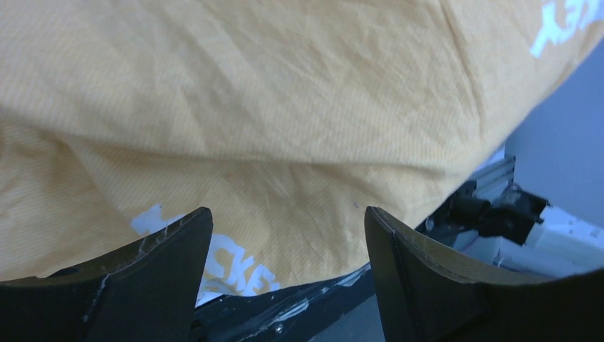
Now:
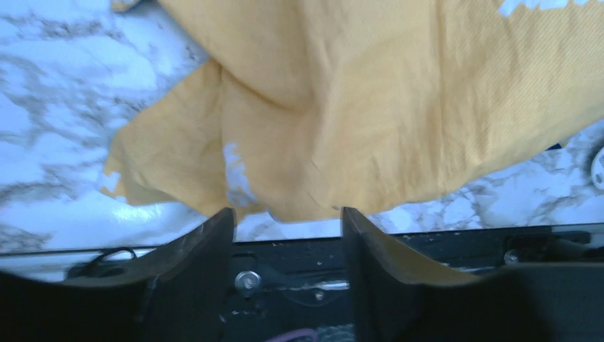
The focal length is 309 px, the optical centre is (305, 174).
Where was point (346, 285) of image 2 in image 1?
[305, 305]
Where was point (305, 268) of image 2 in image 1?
[260, 308]
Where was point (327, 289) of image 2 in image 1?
[284, 319]
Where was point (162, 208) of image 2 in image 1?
hidden
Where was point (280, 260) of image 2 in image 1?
[231, 313]
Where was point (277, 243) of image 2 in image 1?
[223, 297]
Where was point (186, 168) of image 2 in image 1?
hidden
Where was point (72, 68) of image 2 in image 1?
out of view
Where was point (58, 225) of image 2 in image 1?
out of view
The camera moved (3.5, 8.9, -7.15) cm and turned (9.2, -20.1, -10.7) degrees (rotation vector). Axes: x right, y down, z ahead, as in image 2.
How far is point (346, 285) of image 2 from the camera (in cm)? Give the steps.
In image 1: (305, 305)
Lens distortion: small
With the camera's turn undone = (305, 305) rotated by (-9.2, 20.1, 10.7) degrees = (389, 386)
Shift in y = 386 - 285 = 101 px
Pixels from centre = 386 - 174 = 212 px
Depth = (focal length * move down - pixels from centre * move ahead) / shift = (309 * 8.9 - 212 * (-7.15)) / 101 = (2750.1 - (-1515.8)) / 101 = 4265.9 / 101 = 42.2 cm
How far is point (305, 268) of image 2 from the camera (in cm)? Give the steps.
In image 1: (260, 308)
Lens distortion: small
With the camera's turn undone = (260, 308) rotated by (-9.2, 20.1, 10.7) degrees = (339, 370)
Shift in y = 370 - 268 = 102 px
Pixels from centre = 370 - 174 = 196 px
Depth = (focal length * move down - pixels from centre * move ahead) / shift = (309 * 8.9 - 196 * (-7.15)) / 102 = (2750.1 - (-1401.4)) / 102 = 4151.5 / 102 = 40.7 cm
